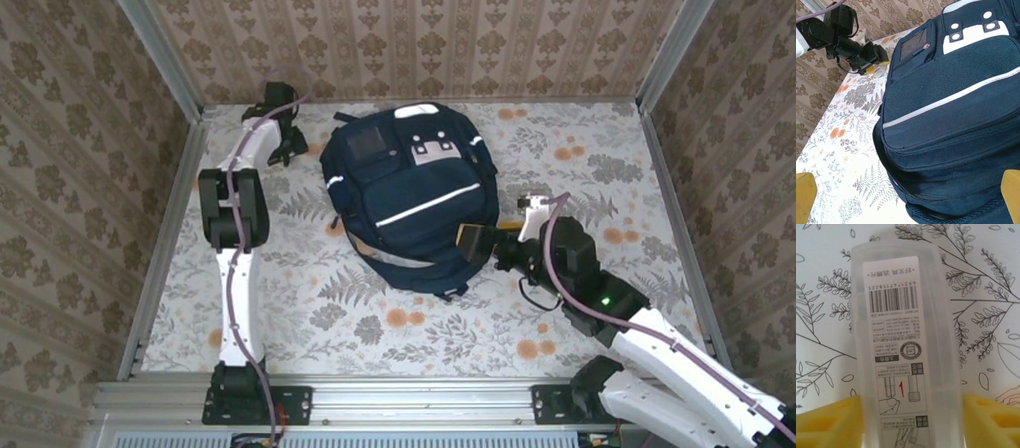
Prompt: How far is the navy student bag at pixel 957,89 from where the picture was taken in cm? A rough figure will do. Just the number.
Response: 27

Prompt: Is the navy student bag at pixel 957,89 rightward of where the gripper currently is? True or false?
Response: true

